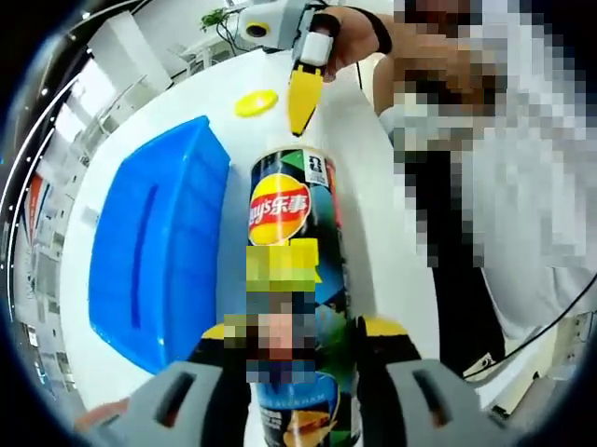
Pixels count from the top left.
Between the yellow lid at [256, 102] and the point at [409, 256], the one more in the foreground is the point at [409, 256].
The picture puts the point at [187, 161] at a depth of 0.13 m.
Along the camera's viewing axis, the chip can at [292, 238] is 0.10 m out.
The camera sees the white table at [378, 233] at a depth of 0.16 m.
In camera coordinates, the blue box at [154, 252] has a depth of 0.19 m.
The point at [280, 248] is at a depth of 0.10 m.
